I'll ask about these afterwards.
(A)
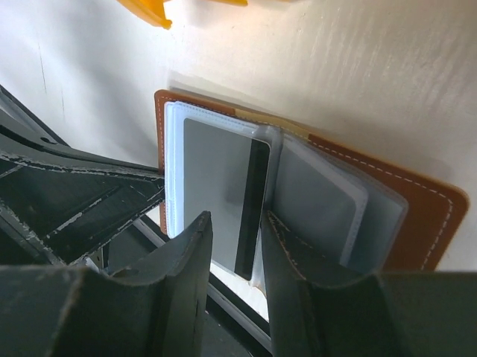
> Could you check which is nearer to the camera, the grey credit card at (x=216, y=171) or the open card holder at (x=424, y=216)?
the open card holder
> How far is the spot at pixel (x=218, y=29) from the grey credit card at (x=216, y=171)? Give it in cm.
7.0 centimetres
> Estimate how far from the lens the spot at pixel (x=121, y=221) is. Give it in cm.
18.1 centimetres
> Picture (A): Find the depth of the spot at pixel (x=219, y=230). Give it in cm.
16.7 centimetres
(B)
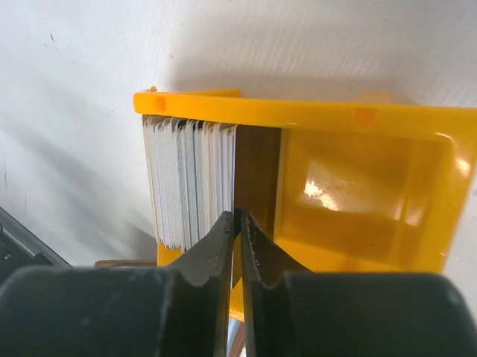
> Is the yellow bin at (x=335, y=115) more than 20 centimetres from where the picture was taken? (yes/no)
no
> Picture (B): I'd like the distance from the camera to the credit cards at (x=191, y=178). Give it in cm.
16.0 centimetres
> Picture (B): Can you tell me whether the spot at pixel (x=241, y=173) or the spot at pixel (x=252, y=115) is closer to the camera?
the spot at pixel (x=252, y=115)
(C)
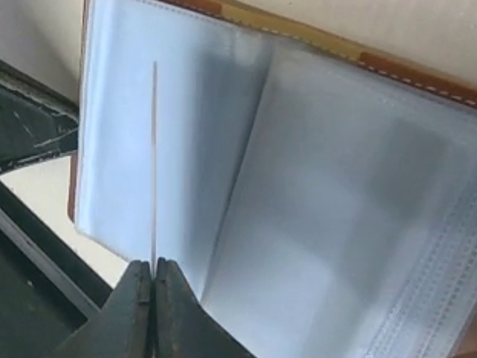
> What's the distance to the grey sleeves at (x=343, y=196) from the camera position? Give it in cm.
17.3 centimetres
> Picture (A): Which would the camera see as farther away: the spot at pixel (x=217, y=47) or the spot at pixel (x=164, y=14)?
the spot at pixel (x=217, y=47)
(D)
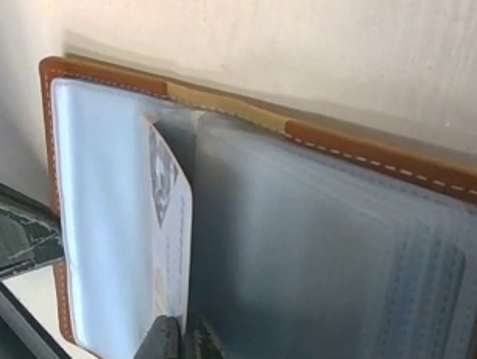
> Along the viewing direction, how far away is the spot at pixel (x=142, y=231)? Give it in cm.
17.5 centimetres
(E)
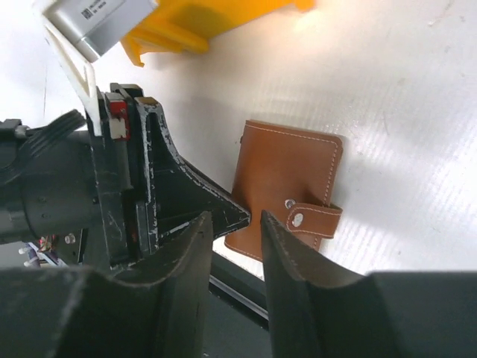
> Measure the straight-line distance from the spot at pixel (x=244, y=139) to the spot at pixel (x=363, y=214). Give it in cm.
10.1 centimetres
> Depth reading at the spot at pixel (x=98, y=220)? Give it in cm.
16.6 centimetres
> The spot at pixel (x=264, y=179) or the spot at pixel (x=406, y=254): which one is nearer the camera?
the spot at pixel (x=406, y=254)
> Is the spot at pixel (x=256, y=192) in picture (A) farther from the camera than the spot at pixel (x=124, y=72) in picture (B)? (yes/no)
no
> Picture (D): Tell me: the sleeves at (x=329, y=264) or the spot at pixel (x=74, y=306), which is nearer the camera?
the sleeves at (x=329, y=264)
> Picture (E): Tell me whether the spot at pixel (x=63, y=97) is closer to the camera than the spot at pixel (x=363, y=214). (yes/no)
no
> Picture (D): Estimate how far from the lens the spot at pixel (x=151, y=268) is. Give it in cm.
17.2 centimetres
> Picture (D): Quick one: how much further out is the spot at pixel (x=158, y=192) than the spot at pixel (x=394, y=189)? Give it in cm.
4.1 centimetres
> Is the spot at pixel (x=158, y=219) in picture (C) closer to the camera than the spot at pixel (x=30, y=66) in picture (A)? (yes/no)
yes
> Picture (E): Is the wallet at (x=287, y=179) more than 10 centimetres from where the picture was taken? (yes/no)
yes
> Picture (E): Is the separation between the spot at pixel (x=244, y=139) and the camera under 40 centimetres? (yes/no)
yes
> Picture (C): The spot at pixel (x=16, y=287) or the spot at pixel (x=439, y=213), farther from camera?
the spot at pixel (x=16, y=287)
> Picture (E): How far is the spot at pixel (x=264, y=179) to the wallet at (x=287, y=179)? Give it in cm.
1.8 centimetres
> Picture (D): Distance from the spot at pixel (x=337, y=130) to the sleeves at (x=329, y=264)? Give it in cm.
2.7 centimetres
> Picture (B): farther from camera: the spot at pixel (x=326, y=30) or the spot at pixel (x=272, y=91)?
the spot at pixel (x=272, y=91)
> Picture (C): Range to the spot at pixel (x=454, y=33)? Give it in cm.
14.7 centimetres
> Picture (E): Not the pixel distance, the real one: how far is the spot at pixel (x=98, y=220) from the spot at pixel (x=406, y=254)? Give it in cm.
19.0 centimetres
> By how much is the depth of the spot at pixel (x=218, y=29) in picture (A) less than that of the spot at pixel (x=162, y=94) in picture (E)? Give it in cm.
13.8 centimetres
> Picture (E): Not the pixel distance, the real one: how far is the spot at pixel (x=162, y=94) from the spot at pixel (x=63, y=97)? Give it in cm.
15.6 centimetres
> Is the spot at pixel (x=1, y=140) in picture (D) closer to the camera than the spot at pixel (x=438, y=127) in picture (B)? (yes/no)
no
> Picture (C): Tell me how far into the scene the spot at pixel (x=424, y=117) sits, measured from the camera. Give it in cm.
15.5 centimetres
